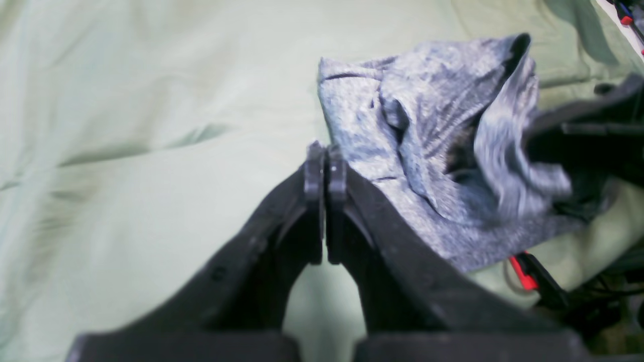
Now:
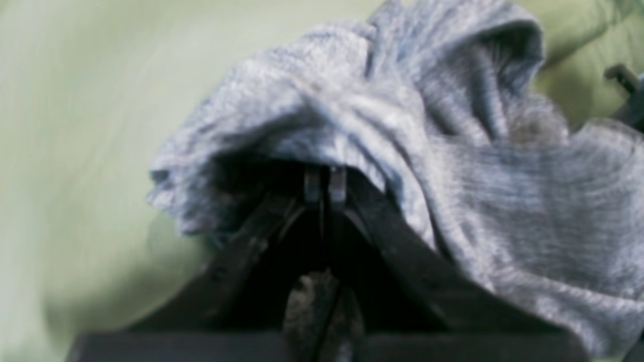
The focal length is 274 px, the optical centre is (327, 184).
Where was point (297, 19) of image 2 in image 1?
[371, 35]
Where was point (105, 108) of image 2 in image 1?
[278, 52]
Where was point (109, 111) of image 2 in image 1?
[279, 53]
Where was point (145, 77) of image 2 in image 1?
[297, 44]
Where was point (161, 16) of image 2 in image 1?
[308, 23]
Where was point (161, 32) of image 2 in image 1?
[307, 29]
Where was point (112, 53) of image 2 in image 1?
[285, 33]
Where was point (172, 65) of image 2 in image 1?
[309, 42]
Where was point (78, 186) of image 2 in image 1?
[262, 77]
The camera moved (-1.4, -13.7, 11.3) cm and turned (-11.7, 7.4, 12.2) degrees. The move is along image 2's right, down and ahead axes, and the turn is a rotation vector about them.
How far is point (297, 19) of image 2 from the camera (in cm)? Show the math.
Match in image 1: (371, 35)
Lens distortion: small
With the camera's turn undone = (371, 35) rotated by (11.7, -7.4, -12.2) degrees = (296, -50)
Shift in y = -50 − 19 = -69 px
Pixels from centre = -50 − 184 = -234 px
Depth = (focal length × move down − pixels from centre × move ahead) / shift = (274 × (-13.7) − (-234) × 11.3) / (-69) = (-3753.8 − (-2644.2)) / (-69) = -1109.6 / (-69) = 16.1 cm
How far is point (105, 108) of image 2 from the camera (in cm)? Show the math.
Match in image 1: (278, 52)
Lens distortion: small
With the camera's turn undone = (278, 52) rotated by (11.7, -7.4, -12.2) degrees = (193, -12)
Shift in y = -12 − 108 = -120 px
Pixels from centre = -12 − 184 = -196 px
Depth = (focal length × move down − pixels from centre × move ahead) / shift = (274 × (-13.7) − (-196) × 11.3) / (-120) = (-3753.8 − (-2214.8)) / (-120) = -1539 / (-120) = 12.8 cm
